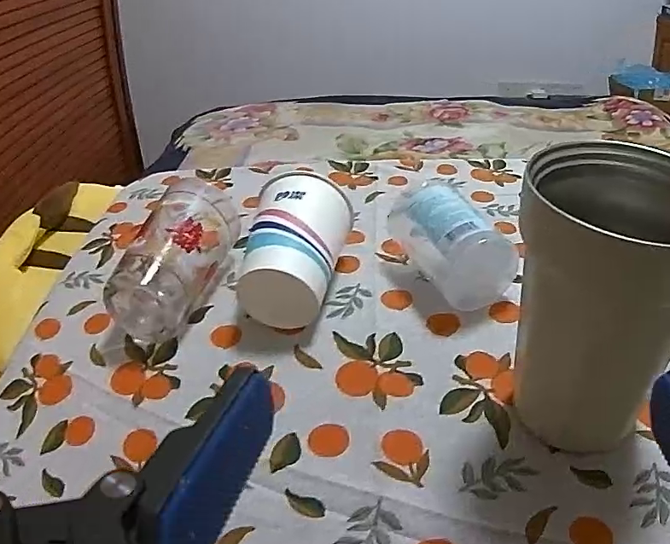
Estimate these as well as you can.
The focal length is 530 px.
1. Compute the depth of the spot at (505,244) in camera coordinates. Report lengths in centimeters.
30.4 cm
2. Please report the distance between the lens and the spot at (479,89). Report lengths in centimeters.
218.4 cm
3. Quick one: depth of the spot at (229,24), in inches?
81.5 in
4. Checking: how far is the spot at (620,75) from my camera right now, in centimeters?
181.9 cm
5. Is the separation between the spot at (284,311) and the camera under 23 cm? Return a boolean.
false
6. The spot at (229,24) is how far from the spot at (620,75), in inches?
66.6 in
